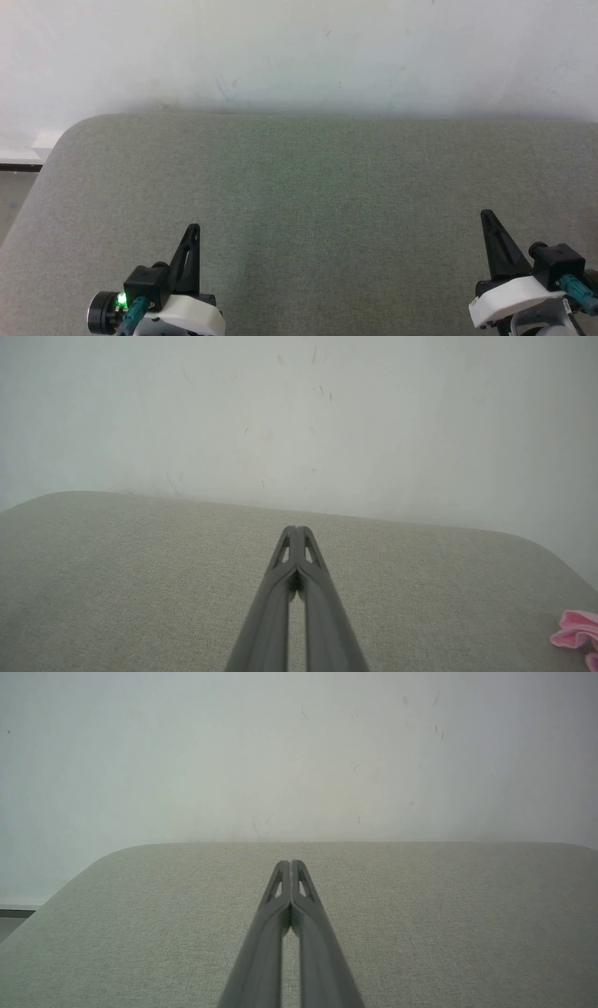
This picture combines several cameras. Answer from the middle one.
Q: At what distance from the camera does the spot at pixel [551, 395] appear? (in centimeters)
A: 39.0 cm
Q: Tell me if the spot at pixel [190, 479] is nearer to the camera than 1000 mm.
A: yes
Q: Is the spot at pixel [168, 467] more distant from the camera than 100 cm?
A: no
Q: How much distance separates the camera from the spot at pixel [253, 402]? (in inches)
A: 19.6 in
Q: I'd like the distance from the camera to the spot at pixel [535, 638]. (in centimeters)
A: 21.3 cm
